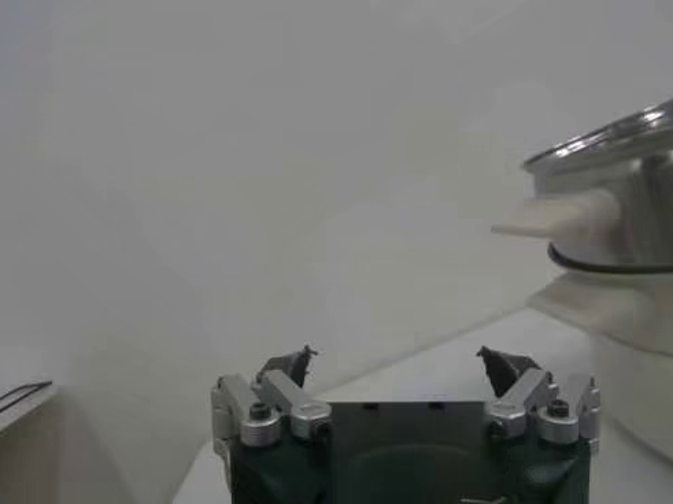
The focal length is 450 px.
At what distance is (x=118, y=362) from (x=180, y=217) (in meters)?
0.238

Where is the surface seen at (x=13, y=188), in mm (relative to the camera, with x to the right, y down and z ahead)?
(-446, -88, 657)

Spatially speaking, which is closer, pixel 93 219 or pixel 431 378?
pixel 431 378

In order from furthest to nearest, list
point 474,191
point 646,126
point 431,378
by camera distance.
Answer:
point 474,191 > point 431,378 > point 646,126

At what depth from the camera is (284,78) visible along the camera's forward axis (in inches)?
24.81

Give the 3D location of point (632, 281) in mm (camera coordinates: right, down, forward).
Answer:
(164, 16, 236)

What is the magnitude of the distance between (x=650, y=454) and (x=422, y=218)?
40.8 cm

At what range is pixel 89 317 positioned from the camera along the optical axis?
0.683 meters

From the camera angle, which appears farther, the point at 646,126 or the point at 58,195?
the point at 58,195

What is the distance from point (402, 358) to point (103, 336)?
0.441m

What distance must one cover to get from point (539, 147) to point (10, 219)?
0.755 metres

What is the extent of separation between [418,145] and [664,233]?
45.1 centimetres

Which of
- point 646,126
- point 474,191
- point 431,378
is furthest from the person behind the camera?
point 474,191

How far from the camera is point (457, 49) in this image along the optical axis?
2.025 ft

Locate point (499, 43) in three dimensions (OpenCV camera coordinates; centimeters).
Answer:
(22.9, -29.3, 61.3)

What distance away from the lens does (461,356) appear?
0.594 metres

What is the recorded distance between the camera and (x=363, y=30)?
0.619 meters

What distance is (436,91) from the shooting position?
62.6 centimetres

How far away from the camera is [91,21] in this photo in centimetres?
62.5

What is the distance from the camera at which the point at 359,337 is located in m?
0.678

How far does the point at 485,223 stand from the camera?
650mm

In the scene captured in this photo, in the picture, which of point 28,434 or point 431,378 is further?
point 28,434

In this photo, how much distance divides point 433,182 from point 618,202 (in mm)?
425
